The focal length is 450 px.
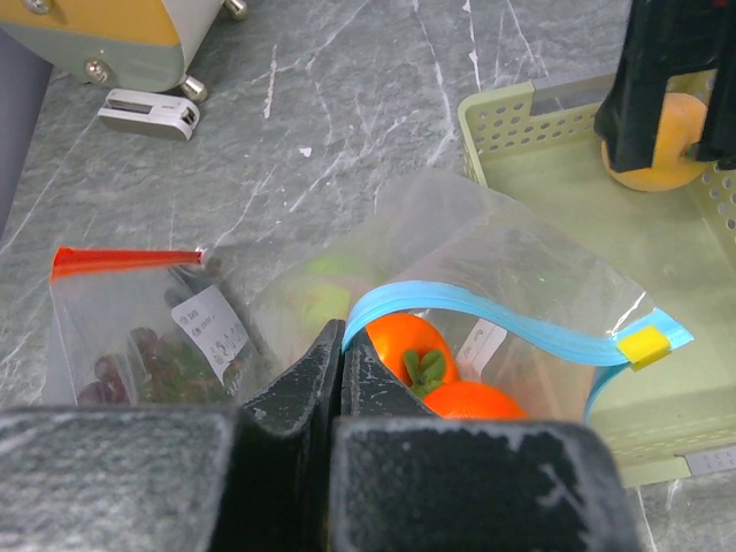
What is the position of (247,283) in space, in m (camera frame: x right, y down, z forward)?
(-0.110, 0.004, 0.417)

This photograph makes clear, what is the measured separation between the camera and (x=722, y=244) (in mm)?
373

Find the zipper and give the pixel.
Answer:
(508, 324)

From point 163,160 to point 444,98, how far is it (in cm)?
30.3

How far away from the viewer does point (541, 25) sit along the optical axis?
483 mm

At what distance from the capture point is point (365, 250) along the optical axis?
413mm

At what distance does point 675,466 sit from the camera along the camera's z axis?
0.842ft

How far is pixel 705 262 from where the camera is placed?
0.374m

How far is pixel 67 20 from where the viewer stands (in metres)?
0.405

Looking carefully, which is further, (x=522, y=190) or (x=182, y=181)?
(x=182, y=181)

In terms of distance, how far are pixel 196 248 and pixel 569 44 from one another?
43.9 centimetres

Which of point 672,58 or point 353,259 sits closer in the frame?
point 672,58

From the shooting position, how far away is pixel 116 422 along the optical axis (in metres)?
0.036

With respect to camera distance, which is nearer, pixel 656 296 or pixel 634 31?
pixel 634 31

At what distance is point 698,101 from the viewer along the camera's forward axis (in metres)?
0.343

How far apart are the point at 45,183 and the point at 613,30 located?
2.069 ft

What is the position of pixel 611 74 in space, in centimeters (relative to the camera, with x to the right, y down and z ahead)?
(19.4, -16.3, 35.4)

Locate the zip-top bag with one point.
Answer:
(495,253)

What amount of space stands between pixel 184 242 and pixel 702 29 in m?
0.416
